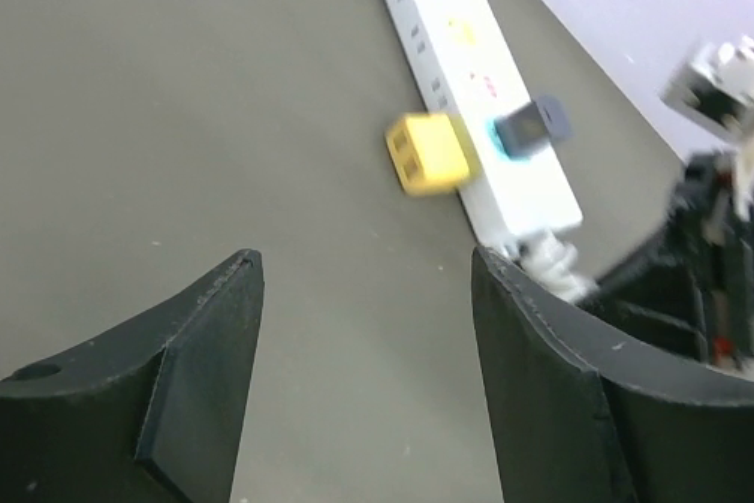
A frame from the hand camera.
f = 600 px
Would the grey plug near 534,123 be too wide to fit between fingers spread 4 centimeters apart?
No
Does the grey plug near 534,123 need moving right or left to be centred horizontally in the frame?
Left
